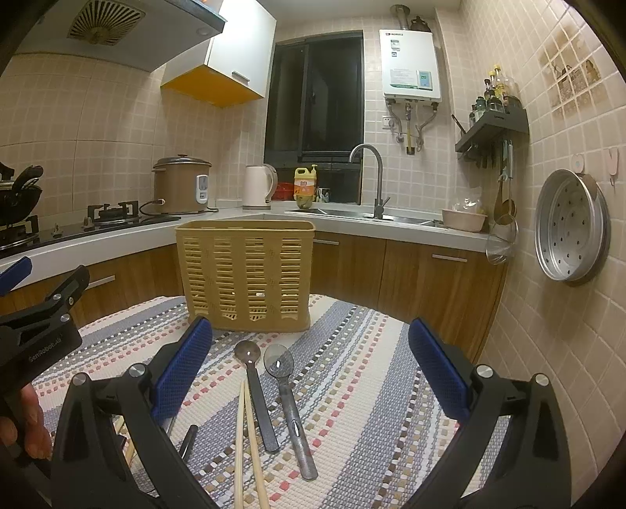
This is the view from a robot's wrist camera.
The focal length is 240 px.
**Question:** How far does the camera sit from the point at [490, 153] (centimetres)?
**Answer:** 83.2 cm

**Question:** i need the depth for the point at [464, 337]
Measure in centimetres.
**Answer:** 82.4 cm

**Question:** Give me the depth of the point at [221, 138]. Measure in centimetres.
**Answer:** 139.3 cm

**Question:** Depth of the point at [308, 266] from the viewer (centimetres)?
**Answer:** 31.1 cm

**Question:** Let me know the depth of the point at [294, 416]. Measure in centimetres.
**Answer:** 18.9 cm

**Question:** Of the two, the point at [244, 437] and the point at [465, 292], which one is farther back?
**Answer:** The point at [465, 292]

**Question:** Work out how far the point at [221, 138] is from the point at [490, 153]. Measure in centimetres.
**Answer:** 157.7 cm

